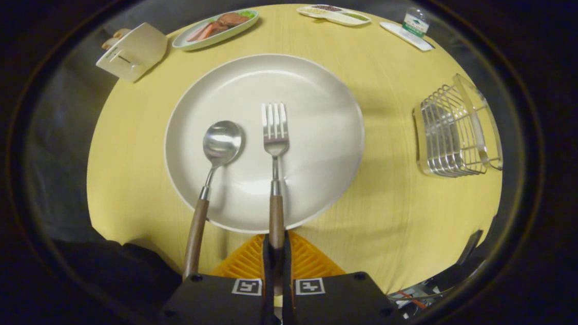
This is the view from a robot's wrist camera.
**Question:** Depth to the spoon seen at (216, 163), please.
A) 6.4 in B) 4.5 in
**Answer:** A

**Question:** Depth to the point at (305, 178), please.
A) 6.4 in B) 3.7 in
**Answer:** A

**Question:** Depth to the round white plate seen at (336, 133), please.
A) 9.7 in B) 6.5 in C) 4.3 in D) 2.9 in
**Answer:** B

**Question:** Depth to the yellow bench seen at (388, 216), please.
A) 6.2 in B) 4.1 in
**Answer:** A

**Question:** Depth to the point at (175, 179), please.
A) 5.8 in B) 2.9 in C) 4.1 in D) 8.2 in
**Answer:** A

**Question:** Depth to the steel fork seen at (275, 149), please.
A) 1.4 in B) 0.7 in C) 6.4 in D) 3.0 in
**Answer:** C

